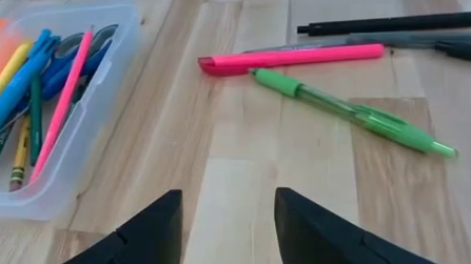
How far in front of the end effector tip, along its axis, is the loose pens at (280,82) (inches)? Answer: about 5.8 in
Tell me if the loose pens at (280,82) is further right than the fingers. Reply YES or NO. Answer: YES
